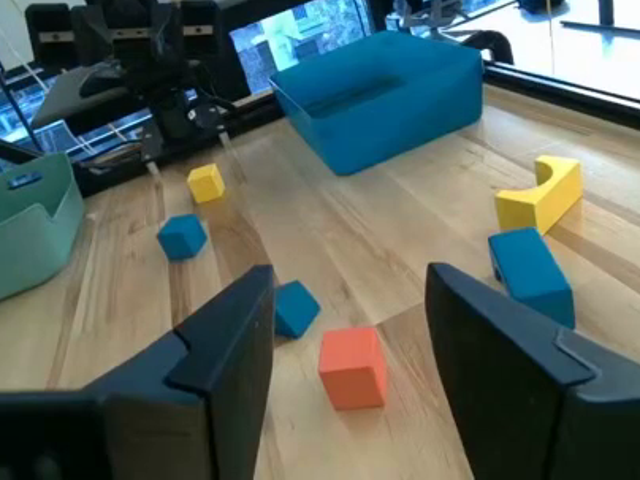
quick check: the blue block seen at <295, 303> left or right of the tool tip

left

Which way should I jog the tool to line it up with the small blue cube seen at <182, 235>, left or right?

left

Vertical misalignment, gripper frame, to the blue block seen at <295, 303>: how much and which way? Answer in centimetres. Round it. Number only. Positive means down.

+13

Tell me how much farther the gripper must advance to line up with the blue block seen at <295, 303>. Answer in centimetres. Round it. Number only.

20

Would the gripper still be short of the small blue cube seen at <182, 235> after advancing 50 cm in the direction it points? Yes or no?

no

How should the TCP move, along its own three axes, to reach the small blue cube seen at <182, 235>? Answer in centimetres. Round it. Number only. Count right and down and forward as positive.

-12, +14, +32

